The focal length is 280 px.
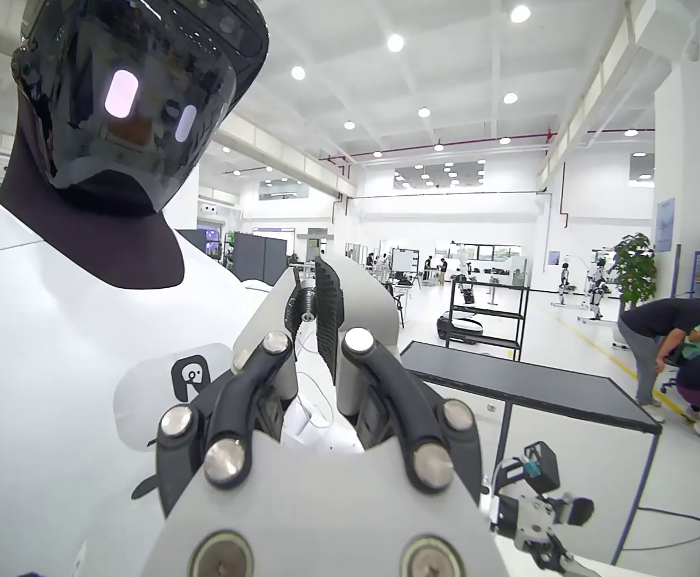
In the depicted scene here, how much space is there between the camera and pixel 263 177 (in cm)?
633.8

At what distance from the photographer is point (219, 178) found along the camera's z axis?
620.2 centimetres

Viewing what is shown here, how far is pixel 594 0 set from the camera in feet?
8.96

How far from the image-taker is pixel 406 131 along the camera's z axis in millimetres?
5666

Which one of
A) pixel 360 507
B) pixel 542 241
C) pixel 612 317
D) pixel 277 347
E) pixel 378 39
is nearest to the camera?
pixel 360 507

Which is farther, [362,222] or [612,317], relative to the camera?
[362,222]

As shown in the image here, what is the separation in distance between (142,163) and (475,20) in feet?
15.45

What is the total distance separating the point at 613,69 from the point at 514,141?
298.6 cm

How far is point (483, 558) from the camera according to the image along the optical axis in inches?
1.91

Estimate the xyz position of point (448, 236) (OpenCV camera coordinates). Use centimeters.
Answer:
(239.3, -128.8, 693.4)

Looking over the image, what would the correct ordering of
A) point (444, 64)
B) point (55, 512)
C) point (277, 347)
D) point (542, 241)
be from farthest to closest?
point (542, 241), point (444, 64), point (55, 512), point (277, 347)

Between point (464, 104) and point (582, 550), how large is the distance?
588.6 cm

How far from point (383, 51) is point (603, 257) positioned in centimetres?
573.0

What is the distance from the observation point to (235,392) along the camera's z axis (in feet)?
0.23

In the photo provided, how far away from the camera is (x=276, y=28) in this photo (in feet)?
10.62

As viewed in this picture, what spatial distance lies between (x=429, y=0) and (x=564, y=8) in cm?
164.4

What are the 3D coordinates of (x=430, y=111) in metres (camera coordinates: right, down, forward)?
(1.491, -3.313, 5.010)

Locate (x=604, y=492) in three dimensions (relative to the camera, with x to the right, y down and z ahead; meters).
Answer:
(0.698, 0.560, 0.746)

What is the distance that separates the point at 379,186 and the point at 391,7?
14.088 ft

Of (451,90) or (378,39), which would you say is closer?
(378,39)

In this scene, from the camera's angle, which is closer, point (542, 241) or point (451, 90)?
point (451, 90)

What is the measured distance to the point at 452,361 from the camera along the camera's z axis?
3.570ft

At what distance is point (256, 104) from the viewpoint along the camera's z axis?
476.2 centimetres
